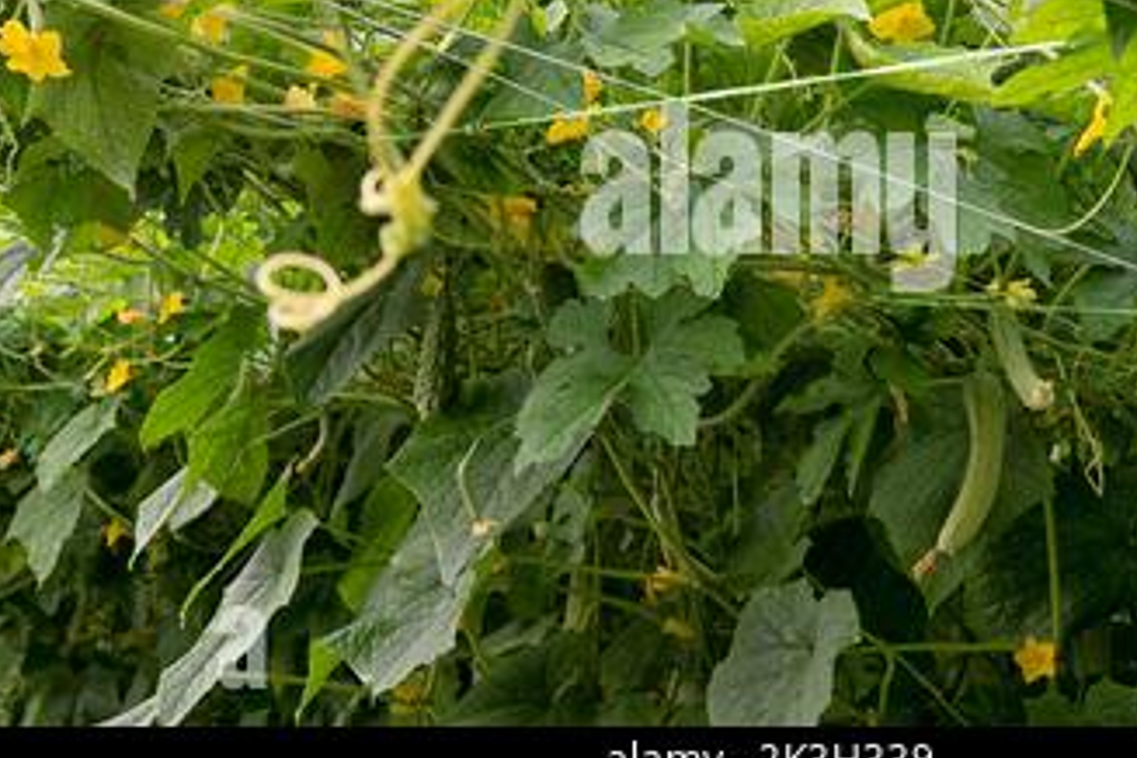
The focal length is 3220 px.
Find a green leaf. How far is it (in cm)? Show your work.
Pixel: (627, 377)
Edge pixels: (516, 422), (735, 332)
Apparent span = √((735 − 516)² + (422 − 332)²) = 237 px
True span ≈ 15.3 cm
Depth = focal length × true span / apparent span = 3220 × 15.3 / 237 = 207.9 cm
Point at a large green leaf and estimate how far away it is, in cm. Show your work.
Pixel: (784, 658)
Edge pixels: (724, 724), (839, 592)
Apparent span = √((839 − 724)² + (724 − 592)²) = 175 px
True span ≈ 11.7 cm
Depth = focal length × true span / apparent span = 3220 × 11.7 / 175 = 215.3 cm
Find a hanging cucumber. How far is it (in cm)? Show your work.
Pixel: (975, 474)
Edge pixels: (930, 575), (996, 377)
Apparent span = √((996 − 930)² + (575 − 377)²) = 209 px
True span ≈ 14.1 cm
Depth = focal length × true span / apparent span = 3220 × 14.1 / 209 = 217.2 cm
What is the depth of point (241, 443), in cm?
240.2
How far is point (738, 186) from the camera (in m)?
2.019
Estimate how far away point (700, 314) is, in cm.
214.3
